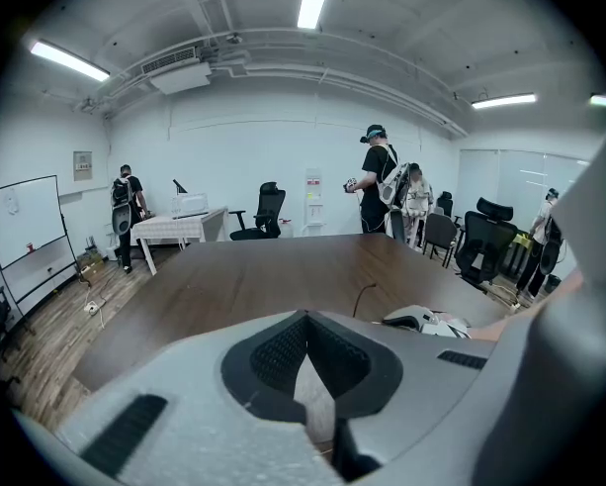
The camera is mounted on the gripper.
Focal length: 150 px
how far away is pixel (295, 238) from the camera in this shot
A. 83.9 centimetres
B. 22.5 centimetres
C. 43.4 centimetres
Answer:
A
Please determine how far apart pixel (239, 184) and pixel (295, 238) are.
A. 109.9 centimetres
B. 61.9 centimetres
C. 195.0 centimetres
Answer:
C
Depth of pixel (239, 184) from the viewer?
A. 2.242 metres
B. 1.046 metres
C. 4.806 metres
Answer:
A
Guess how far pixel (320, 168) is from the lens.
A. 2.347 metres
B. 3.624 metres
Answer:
A
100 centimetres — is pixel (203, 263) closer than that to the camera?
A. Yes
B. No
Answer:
A
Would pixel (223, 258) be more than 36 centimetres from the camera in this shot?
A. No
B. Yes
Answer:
B
